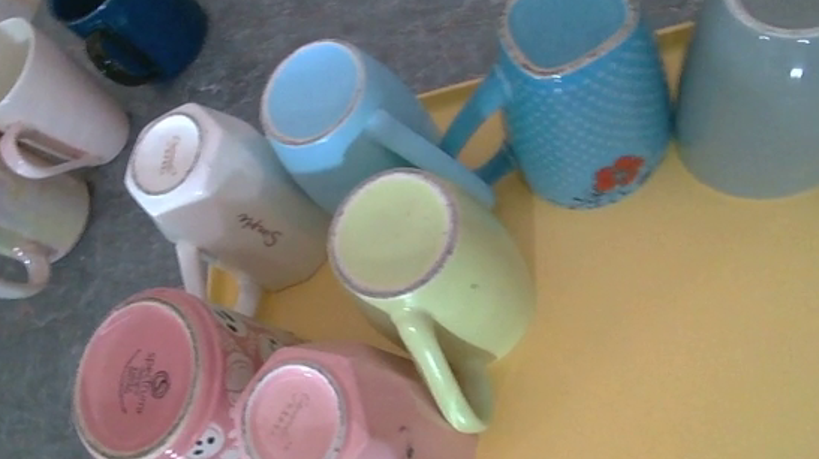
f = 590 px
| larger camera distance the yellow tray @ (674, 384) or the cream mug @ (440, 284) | yellow tray |
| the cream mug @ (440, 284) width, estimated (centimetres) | 7 |
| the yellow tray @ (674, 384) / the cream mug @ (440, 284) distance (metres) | 0.13 |
